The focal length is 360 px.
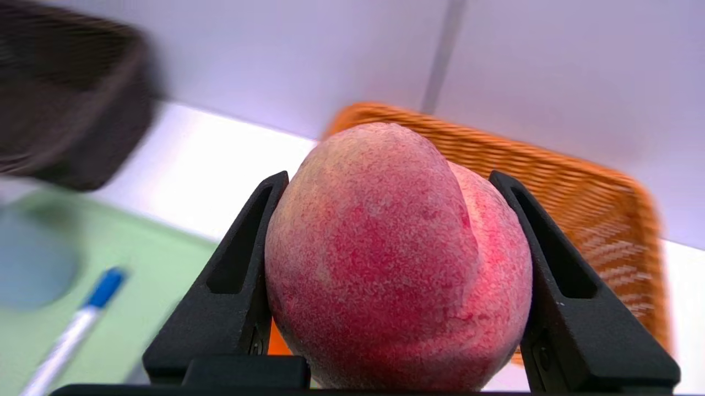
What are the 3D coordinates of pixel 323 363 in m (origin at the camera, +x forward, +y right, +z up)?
(0.081, -0.007, -0.036)

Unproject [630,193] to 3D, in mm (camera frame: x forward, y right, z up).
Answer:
(318, 246, 9)

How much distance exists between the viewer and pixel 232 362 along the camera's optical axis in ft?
0.220

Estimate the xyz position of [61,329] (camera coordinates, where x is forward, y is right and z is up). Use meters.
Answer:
(0.313, -0.259, -0.111)

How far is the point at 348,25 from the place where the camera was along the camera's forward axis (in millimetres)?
301

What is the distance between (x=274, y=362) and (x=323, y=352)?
1.5cm

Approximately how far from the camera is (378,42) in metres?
0.305

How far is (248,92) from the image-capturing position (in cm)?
41.6

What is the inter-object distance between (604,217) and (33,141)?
631mm

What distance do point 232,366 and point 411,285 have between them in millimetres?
37

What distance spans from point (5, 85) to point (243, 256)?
1.941 feet

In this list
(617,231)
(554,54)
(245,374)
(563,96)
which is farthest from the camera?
(617,231)

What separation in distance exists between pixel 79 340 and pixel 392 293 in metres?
0.358

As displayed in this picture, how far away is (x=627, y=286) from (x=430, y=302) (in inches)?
11.98

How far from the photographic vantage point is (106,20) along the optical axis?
38.3 centimetres

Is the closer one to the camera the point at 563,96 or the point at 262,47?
the point at 563,96

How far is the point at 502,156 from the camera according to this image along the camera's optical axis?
34.4 cm

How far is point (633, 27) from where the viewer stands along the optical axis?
23.5 cm

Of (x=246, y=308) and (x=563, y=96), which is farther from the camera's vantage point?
(x=563, y=96)

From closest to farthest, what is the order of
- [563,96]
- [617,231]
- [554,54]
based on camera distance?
[554,54] < [563,96] < [617,231]

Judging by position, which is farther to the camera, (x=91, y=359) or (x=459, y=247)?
(x=91, y=359)

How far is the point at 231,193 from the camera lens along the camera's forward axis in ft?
1.332

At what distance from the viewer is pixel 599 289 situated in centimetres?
8.4
